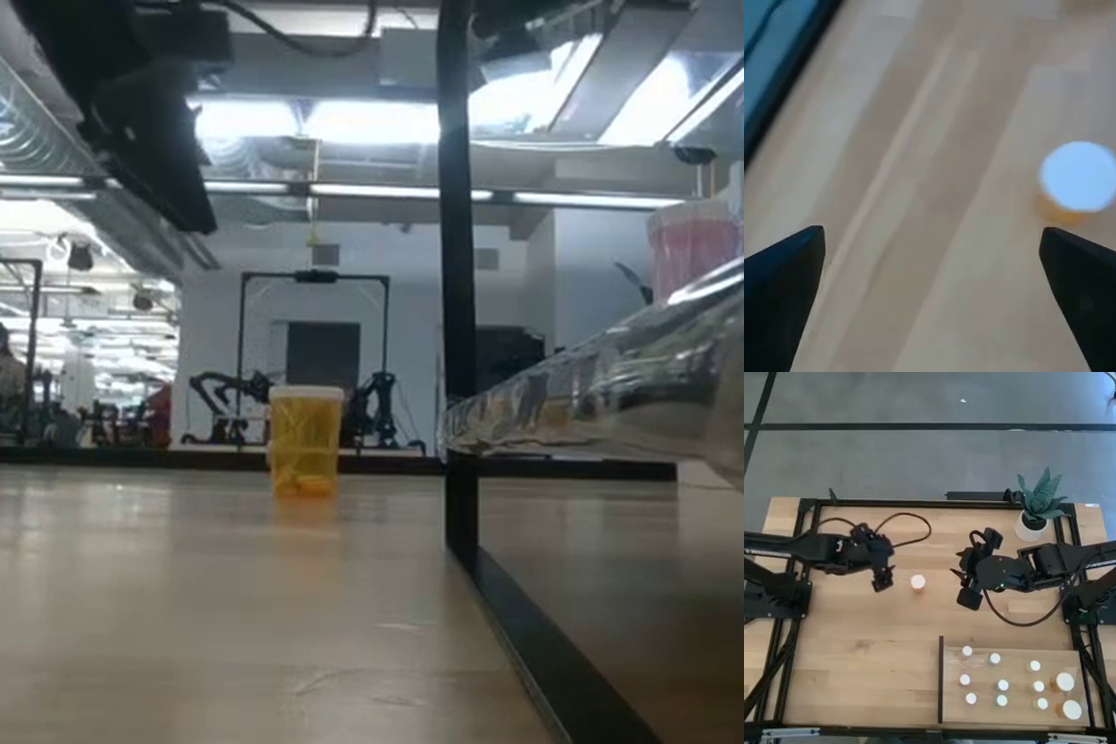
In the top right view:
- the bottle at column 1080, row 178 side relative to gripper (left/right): right
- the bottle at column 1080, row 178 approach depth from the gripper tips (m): 0.099
